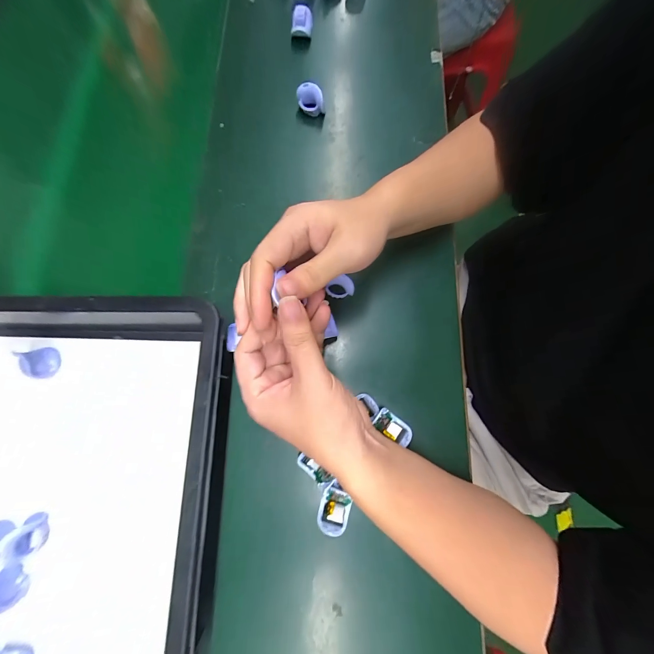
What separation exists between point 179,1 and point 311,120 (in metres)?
0.586

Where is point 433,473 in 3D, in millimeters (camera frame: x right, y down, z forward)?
(95, 131, 258)

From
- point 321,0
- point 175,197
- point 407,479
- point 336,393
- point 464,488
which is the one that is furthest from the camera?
point 175,197

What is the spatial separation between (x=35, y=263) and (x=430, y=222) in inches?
45.55

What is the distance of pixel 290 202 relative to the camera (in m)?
0.412

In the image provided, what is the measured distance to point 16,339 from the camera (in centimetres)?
33.0

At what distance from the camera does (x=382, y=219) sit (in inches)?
9.50

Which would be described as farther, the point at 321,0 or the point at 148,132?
the point at 148,132

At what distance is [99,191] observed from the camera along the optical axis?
35.05 inches

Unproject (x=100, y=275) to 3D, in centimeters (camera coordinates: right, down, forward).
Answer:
(-79.5, -18.0, 101.4)

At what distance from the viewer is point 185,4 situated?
2.137 ft

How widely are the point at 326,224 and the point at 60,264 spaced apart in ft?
3.674

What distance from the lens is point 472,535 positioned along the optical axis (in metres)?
0.235

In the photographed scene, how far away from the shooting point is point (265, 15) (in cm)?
53.0

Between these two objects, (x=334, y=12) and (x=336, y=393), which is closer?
(x=336, y=393)

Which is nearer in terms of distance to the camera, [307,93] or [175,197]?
[307,93]

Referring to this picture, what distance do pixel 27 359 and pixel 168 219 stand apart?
0.923 meters

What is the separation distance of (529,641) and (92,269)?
1306 mm

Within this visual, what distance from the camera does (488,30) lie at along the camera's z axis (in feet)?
2.588

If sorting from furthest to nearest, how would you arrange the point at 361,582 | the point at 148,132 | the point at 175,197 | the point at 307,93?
1. the point at 175,197
2. the point at 148,132
3. the point at 361,582
4. the point at 307,93

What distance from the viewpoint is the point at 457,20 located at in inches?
28.81

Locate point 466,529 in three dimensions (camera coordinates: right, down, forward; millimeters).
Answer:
(114, 165, 236)

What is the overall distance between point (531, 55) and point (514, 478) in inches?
42.23
